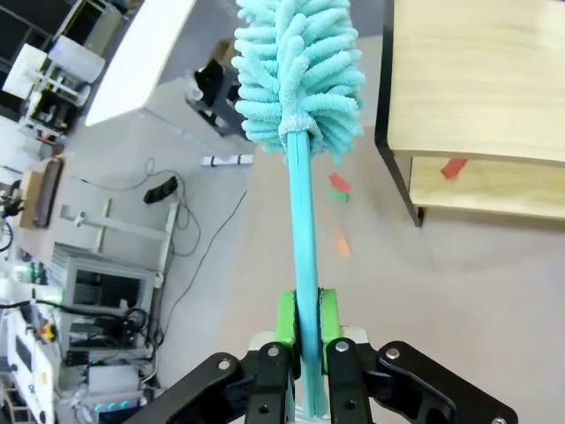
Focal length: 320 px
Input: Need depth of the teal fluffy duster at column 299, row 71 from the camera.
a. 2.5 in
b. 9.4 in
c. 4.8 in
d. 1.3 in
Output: c.
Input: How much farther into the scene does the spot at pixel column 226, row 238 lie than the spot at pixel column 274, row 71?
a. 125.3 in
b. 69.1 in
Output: b.
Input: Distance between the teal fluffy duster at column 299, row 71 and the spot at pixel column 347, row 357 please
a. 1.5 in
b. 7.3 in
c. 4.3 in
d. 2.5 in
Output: c.
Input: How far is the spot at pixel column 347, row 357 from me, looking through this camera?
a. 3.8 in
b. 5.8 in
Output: a.
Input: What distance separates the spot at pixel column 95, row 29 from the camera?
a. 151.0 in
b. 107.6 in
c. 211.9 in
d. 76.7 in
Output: a.
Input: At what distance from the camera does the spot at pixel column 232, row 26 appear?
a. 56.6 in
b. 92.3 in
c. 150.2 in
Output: b.
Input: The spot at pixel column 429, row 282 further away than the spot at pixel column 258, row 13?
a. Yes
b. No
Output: a.
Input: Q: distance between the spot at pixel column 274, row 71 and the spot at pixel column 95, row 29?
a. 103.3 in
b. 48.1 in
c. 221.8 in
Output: c.
